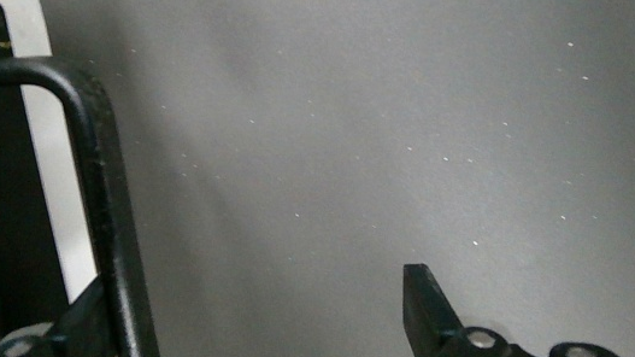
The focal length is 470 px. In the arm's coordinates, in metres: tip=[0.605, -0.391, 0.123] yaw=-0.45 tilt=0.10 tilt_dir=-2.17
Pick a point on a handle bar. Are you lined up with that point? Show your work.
Handle bar: at (104, 224)
Spot straight below the gripper: (285, 180)
Error right in the picture ≈ -0.040 m
Error up in the picture ≈ 0.042 m, ignoring height (the point only appears below the landing spot because of the viewpoint)
Picture right, in the arm's axes = (cos(yaw), sin(yaw)) = (cos(-0.45), sin(-0.45)) = (0.900, -0.435)
Picture up, in the arm's axes = (-sin(yaw), cos(yaw)) = (0.435, 0.900)
Move = error right × picture right + error up × picture up = -0.040 × (0.900, -0.435) + 0.042 × (0.435, 0.900) = (-0.018, 0.055) m
Goal = tip + move = (0.605, -0.391) + (-0.018, 0.055) = (0.587, -0.336) m
Distance to move = √((-0.018)² + 0.055²) = 0.058 m
Lined up (within 0.02 m)? 0.058 ≥ 0.02, so no
